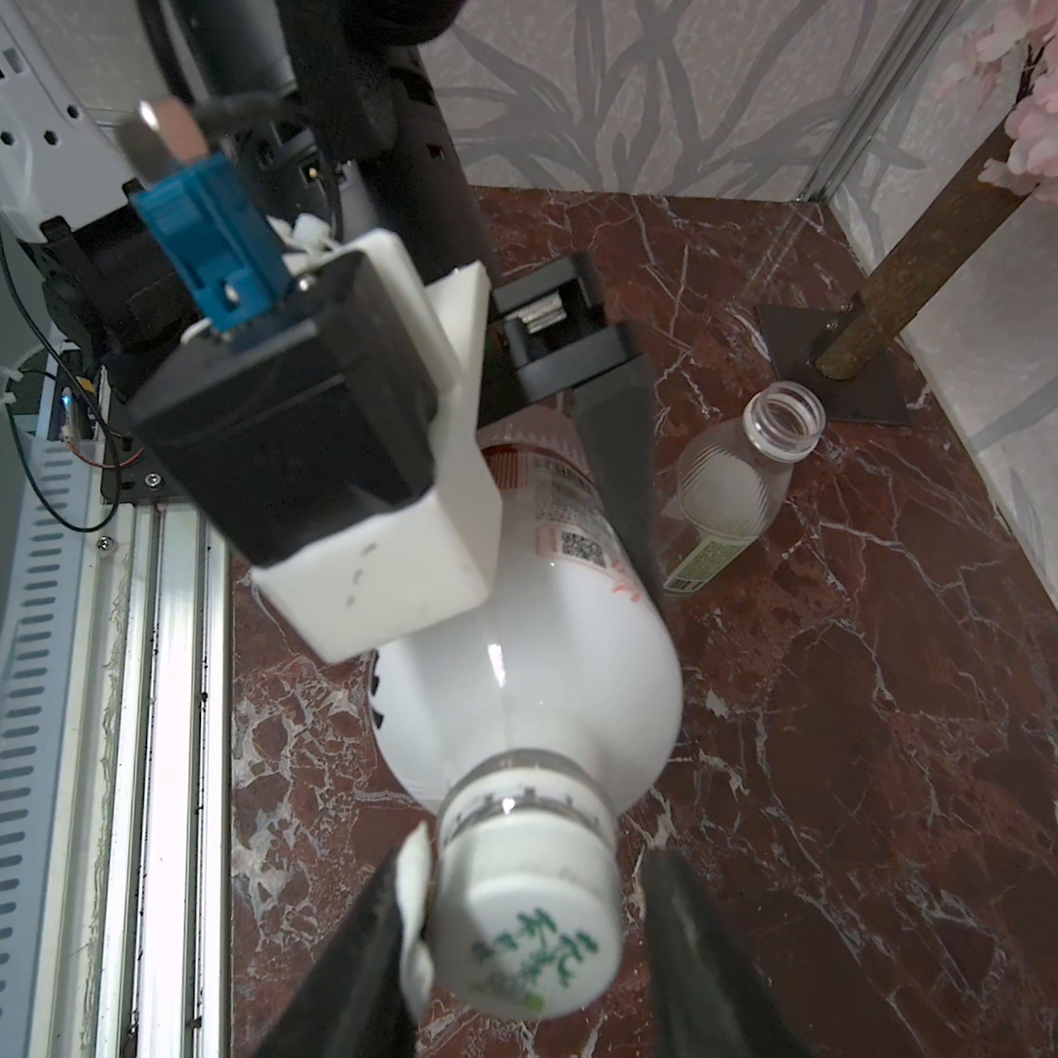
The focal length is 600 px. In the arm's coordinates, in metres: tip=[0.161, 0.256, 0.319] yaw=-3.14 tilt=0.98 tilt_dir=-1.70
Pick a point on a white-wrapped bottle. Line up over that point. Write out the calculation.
White-wrapped bottle: pixel (528, 659)
Spot straight below the gripper: (533, 872)
Error right in the picture ~ 0.000 m
Error up in the picture ~ 0.035 m
Picture right, in the arm's axes = (cos(yaw), sin(yaw)) = (cos(-3.14), sin(-3.14)) = (-1.000, -0.002)
Picture up, in the arm's axes = (-sin(yaw), cos(yaw)) = (0.002, -1.000)
Move = error right * picture right + error up * picture up = 0.000 * (-1.000, -0.002) + 0.035 * (0.002, -1.000) = (0.000, -0.035) m
New position = tip + move = (0.161, 0.256) + (0.000, -0.035) = (0.161, 0.221) m
Length of the move = sqrt(0.000**2 + (-0.035)**2) = 0.035 m
Lined up before the move (within 0.02 m)? 0.035 >= 0.02, so no
